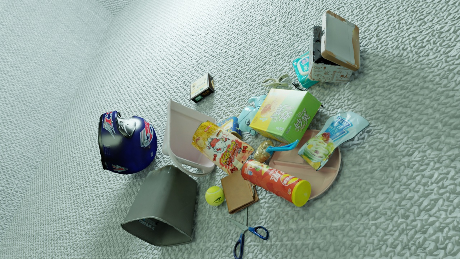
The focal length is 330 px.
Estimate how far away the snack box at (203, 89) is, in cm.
151.1
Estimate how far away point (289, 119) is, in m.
1.017
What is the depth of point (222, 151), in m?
1.121
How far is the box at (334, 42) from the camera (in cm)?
101.5
